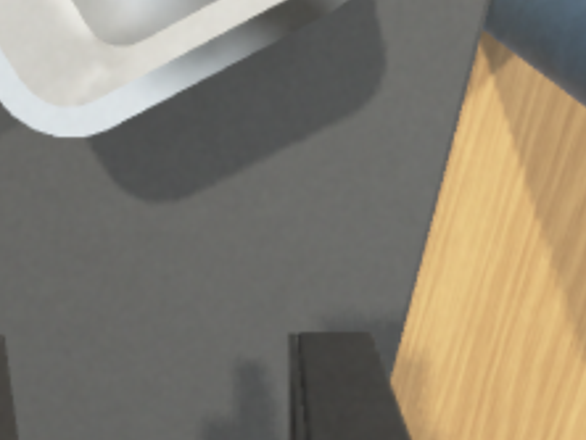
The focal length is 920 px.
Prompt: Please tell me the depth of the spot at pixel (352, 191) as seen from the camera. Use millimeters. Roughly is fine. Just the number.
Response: 295

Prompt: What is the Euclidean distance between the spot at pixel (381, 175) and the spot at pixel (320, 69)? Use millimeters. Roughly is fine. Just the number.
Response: 39

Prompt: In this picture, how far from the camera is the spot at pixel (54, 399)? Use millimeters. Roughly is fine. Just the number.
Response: 319

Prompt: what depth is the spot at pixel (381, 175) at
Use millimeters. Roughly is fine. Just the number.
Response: 293

